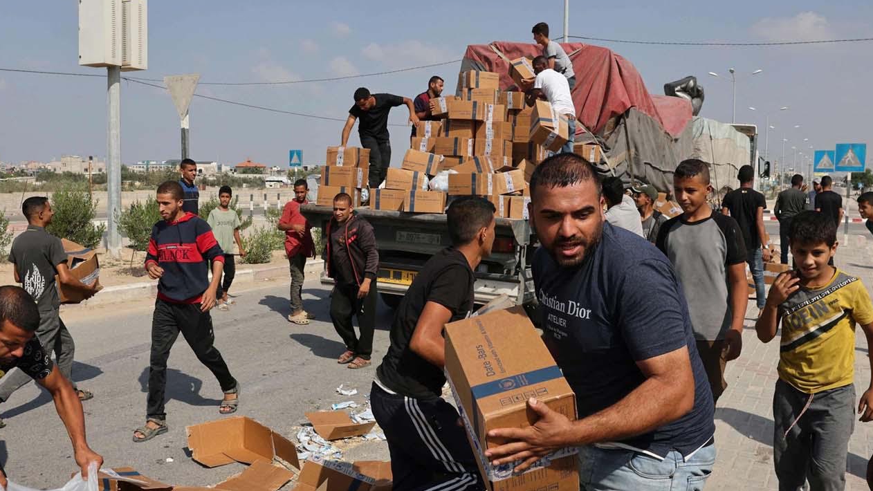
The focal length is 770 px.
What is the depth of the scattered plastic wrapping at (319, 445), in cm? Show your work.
Endpoints: (297, 451), (341, 451)
Actual size ≈ 31.2 cm
Apparent size = 341 − 297 = 44 px
Depth = focal length × actual size ÷ apparent size = 770 × 31.2 ÷ 44 = 546.0 cm
